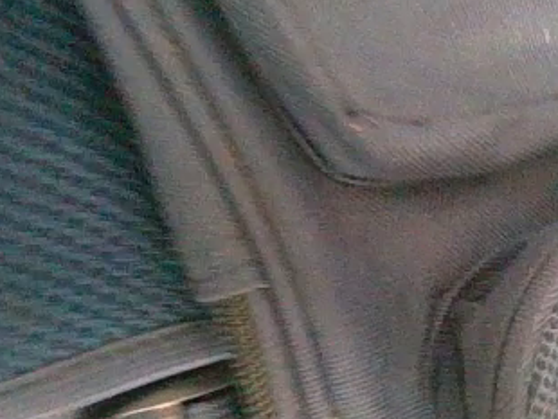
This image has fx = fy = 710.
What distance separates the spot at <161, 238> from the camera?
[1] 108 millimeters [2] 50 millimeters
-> 1
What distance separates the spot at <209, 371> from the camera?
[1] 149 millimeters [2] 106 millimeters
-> 2
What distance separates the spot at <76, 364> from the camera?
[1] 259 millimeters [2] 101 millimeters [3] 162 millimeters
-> 2
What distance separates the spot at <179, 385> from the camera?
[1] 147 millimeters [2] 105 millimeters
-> 2
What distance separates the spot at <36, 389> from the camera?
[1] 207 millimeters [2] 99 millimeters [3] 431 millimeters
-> 2
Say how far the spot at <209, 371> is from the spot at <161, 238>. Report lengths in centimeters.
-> 2.1 centimeters
